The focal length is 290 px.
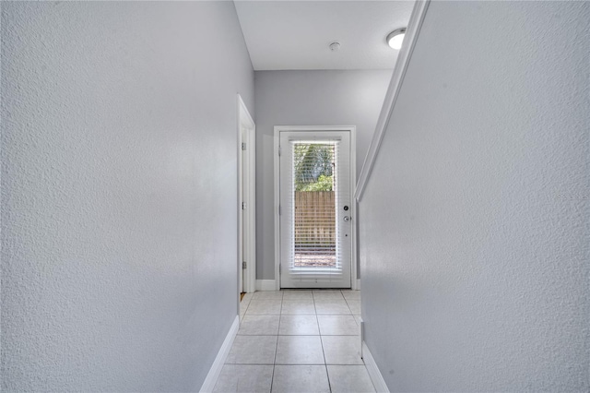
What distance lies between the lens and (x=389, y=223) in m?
1.29

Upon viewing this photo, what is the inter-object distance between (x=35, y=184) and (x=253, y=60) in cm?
303

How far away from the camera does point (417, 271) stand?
1007mm

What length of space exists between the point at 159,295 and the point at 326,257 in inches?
101

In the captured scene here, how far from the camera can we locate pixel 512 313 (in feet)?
1.83

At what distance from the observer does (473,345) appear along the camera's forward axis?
0.69m

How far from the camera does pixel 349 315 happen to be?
2637mm

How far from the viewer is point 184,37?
1280 mm

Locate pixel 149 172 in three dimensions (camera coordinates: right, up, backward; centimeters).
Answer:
(-49, 8, -97)

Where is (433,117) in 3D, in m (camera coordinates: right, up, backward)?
(0.42, 0.24, -0.87)

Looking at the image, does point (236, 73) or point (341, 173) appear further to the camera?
point (341, 173)

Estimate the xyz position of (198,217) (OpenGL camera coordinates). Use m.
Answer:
(-0.48, -0.10, -1.43)

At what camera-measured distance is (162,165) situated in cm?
106

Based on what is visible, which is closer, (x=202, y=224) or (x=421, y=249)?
(x=421, y=249)

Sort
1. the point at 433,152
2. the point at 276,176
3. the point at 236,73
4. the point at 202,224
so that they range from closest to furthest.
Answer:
the point at 433,152 < the point at 202,224 < the point at 236,73 < the point at 276,176

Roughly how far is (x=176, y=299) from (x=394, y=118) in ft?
3.75

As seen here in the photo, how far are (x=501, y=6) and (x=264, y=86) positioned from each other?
10.1ft

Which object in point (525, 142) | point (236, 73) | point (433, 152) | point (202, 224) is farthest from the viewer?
point (236, 73)

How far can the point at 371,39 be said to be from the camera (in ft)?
9.23

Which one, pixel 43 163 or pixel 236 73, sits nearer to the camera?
pixel 43 163

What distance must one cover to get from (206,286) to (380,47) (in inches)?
110

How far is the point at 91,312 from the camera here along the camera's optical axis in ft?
2.24

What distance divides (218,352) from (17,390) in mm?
1393
